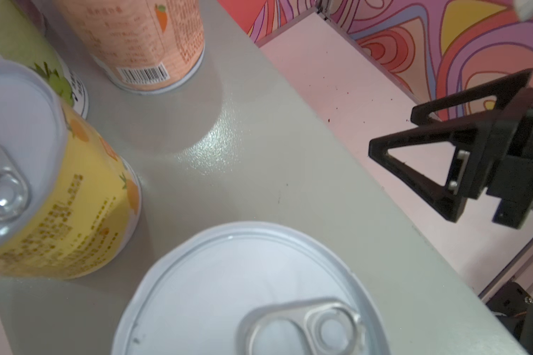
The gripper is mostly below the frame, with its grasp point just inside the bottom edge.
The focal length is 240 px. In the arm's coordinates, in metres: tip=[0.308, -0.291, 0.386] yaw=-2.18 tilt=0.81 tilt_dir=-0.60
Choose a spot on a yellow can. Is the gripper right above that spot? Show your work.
Yellow can: at (52, 204)
Where the gripper would land: (244, 334)
Gap right in the picture ~ -0.067 m
Gap up in the picture ~ 0.045 m
Picture right, in the arm's axes = (cos(yaw), sin(yaw)) = (cos(-2.18), sin(-2.18)) = (-0.572, -0.820)
Picture up, in the arm's axes = (-sin(yaw), cos(yaw)) = (0.820, -0.572)
Move = gap right * picture right + gap up * picture up = -0.067 * (-0.572, -0.820) + 0.045 * (0.820, -0.572) = (0.075, 0.029) m
New position = tip + move = (0.308, -0.291) + (0.075, 0.029) = (0.383, -0.262) m
Distance to move = sqrt(0.075**2 + 0.029**2) = 0.080 m
Lined up (within 0.02 m)? 0.080 >= 0.02, so no
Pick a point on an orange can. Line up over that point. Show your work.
Orange can: at (144, 40)
Where the gripper would land: (244, 334)
Gap right in the picture ~ -0.054 m
Gap up in the picture ~ 0.139 m
Picture right, in the arm's axes = (cos(yaw), sin(yaw)) = (cos(-2.18), sin(-2.18)) = (-0.572, -0.820)
Picture up, in the arm's axes = (-sin(yaw), cos(yaw)) = (0.820, -0.572)
Move = gap right * picture right + gap up * picture up = -0.054 * (-0.572, -0.820) + 0.139 * (0.820, -0.572) = (0.145, -0.035) m
New position = tip + move = (0.308, -0.291) + (0.145, -0.035) = (0.453, -0.326) m
Distance to move = sqrt(0.145**2 + (-0.035)**2) = 0.149 m
Lined up already (within 0.02 m)? 0.149 >= 0.02, so no
